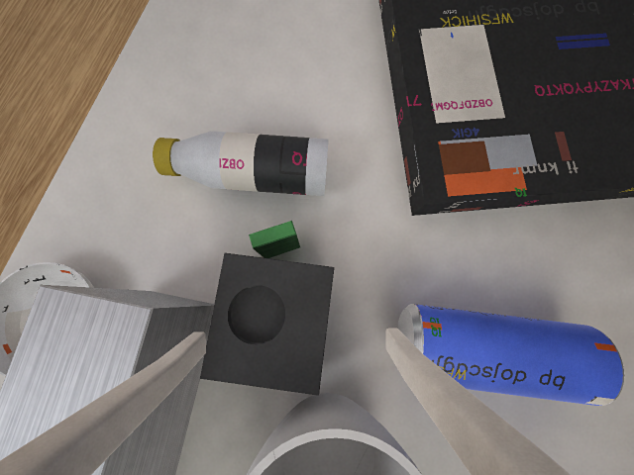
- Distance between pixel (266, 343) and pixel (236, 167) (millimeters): 130
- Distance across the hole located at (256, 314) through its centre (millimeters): 34
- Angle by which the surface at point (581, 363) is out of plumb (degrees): 86
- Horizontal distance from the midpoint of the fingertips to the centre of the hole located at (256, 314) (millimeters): 27
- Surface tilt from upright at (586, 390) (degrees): 57
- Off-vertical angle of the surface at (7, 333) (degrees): 46
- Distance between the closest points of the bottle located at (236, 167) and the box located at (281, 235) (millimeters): 31
